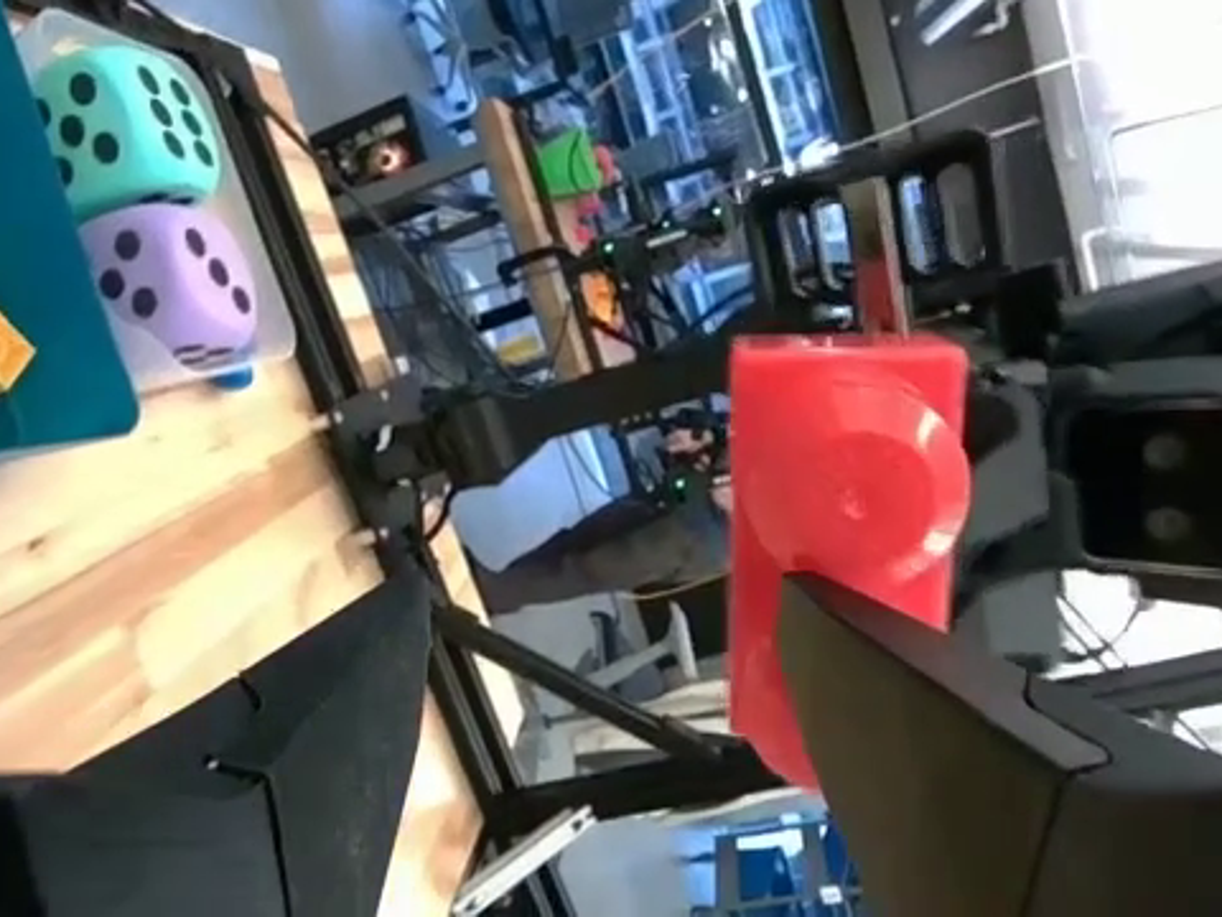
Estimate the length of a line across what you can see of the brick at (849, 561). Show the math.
Real size ~ 2.7 cm
Opposite edges: (731, 561), (953, 561)
Size in pixels = 953 - 731 = 222 px
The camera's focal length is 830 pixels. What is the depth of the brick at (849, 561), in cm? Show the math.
Depth = focal length * real size / size in pixels = 830 * 2.7 / 222 = 10.1 cm
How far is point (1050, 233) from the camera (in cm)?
401.2
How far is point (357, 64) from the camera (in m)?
3.53
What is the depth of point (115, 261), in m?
0.45
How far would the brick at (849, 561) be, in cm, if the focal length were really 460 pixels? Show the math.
Depth = focal length * real size / size in pixels = 460 * 2.7 / 222 = 5.6 cm
